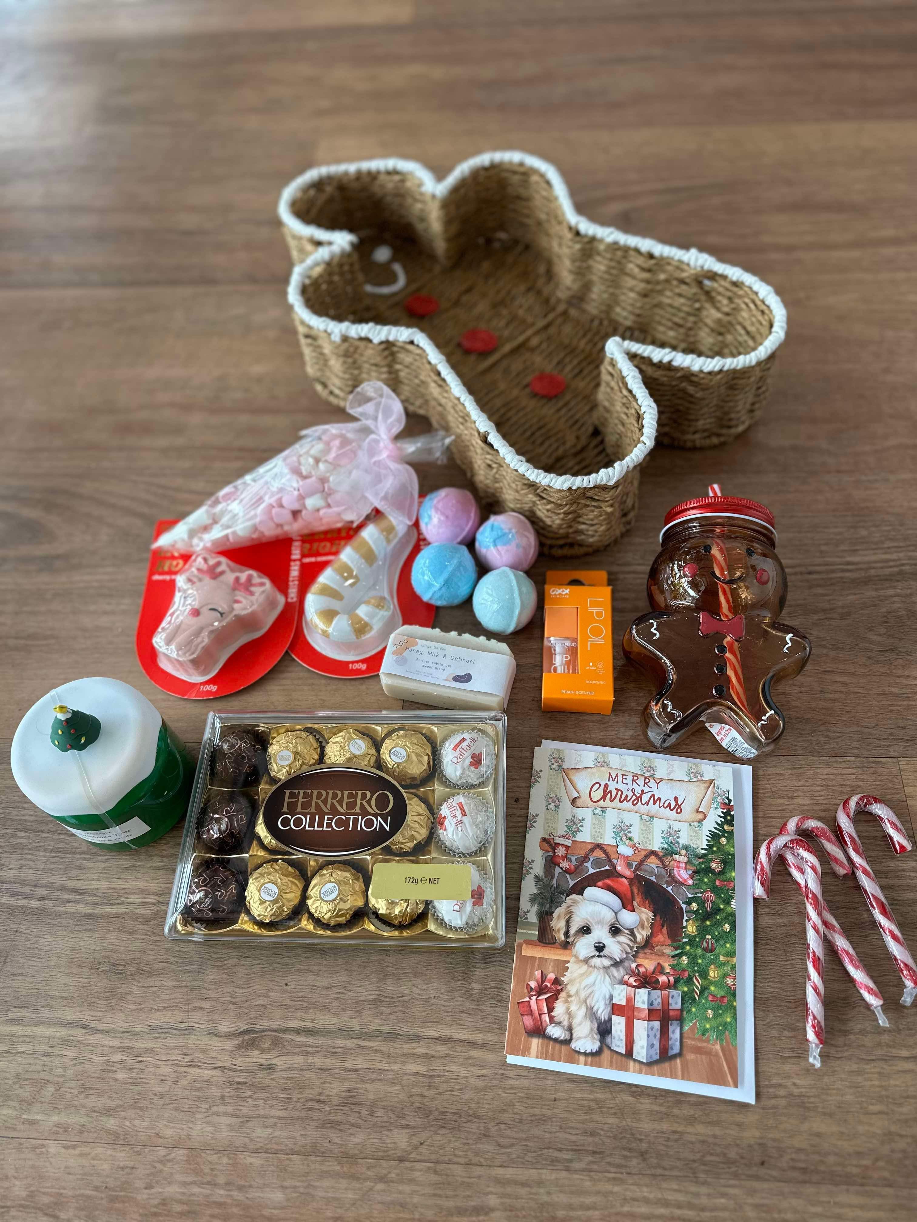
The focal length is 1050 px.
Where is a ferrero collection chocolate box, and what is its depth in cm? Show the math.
Location: (346, 829)
Opposite edges: (182, 841), (503, 819)
Size in pixels = sqrt((503 - 182)**2 + (841 - 819)**2) = 322 px
Real size ~ 16.8 cm
Distance from the camera = focal length * real size / size in pixels = 1050 * 16.8 / 322 = 54.8 cm
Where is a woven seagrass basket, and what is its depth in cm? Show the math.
Location: (536, 322)
Opposite edges: (283, 222), (745, 428)
Size in pixels = sqrt((745 - 283)**2 + (428 - 222)**2) = 506 px
Real size ~ 33.3 cm
Distance from the camera = focal length * real size / size in pixels = 1050 * 33.3 / 506 = 69.1 cm
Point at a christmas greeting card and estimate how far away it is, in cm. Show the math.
Location: (636, 922)
Opposite edges: (626, 753), (646, 1083)
Size in pixels = sqrt((646 - 626)**2 + (1083 - 753)**2) = 331 px
Real size ~ 17.2 cm
Distance from the camera = focal length * real size / size in pixels = 1050 * 17.2 / 331 = 54.6 cm
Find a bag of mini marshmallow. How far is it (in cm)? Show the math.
Location: (319, 480)
Opposite edges: (156, 546), (446, 434)
Size in pixels = sqrt((446 - 156)**2 + (546 - 434)**2) = 311 px
Real size ~ 19.2 cm
Distance from the camera = focal length * real size / size in pixels = 1050 * 19.2 / 311 = 64.8 cm
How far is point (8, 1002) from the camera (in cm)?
56.1
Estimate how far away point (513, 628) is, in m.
0.61
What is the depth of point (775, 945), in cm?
54.3
